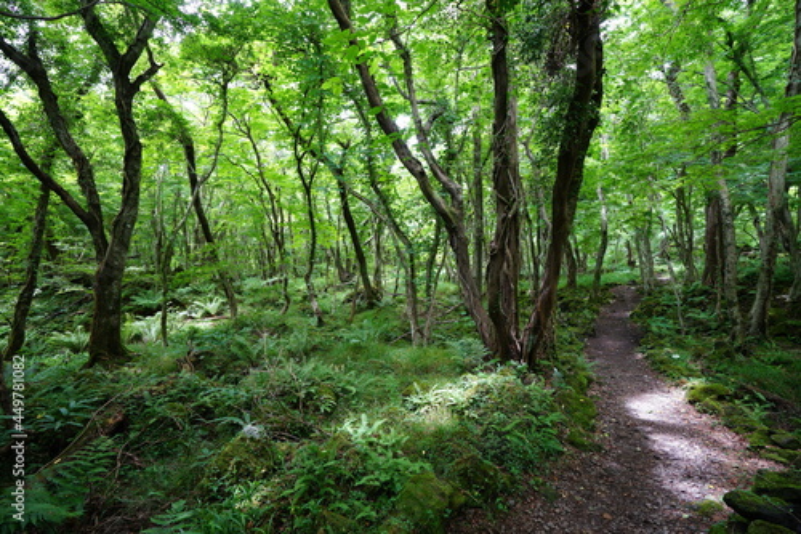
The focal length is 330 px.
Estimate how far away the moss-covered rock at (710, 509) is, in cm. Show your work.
Endpoints: (693, 508), (724, 508)
Actual size: about 31.8 cm
Size in pixels = 724 - 693 = 31 px
Distance = focal length * actual size / size in pixels = 330 * 31.8 / 31 = 338.5 cm
